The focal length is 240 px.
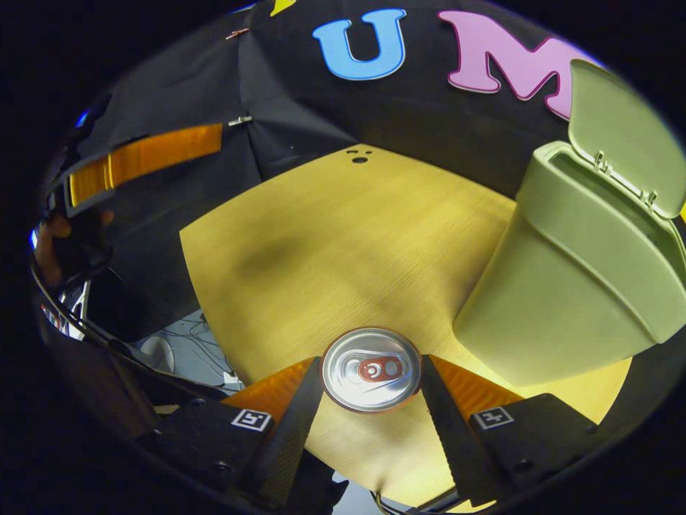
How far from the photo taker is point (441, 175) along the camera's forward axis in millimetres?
606

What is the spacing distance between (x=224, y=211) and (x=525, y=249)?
2.273ft

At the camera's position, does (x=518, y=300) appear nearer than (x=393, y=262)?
Yes

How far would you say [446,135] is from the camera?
50.3 centimetres

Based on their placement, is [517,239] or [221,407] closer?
[221,407]

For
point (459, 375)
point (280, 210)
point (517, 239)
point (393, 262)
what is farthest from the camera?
point (280, 210)

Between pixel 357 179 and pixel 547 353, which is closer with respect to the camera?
pixel 547 353

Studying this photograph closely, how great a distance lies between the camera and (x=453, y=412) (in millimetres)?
69

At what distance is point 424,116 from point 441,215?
0.34 metres

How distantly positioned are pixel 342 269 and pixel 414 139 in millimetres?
538

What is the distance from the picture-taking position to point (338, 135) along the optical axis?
874 mm

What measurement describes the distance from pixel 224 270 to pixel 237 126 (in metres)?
0.79

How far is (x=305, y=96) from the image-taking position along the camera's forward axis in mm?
749

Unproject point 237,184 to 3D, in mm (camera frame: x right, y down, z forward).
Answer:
(-494, -383, 947)

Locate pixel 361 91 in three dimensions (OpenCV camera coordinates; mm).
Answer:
(36, -597, 549)

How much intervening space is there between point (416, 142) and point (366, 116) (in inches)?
8.57

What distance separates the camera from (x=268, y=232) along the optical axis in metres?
0.50

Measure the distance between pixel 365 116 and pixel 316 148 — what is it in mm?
355

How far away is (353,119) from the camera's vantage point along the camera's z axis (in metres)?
0.73

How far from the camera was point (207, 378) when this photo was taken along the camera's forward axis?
900 mm

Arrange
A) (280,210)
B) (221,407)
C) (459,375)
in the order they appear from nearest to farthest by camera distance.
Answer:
(221,407) → (459,375) → (280,210)

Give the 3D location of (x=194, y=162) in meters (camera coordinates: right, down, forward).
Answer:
(-0.650, -0.461, 0.762)

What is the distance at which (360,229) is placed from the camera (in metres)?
0.47
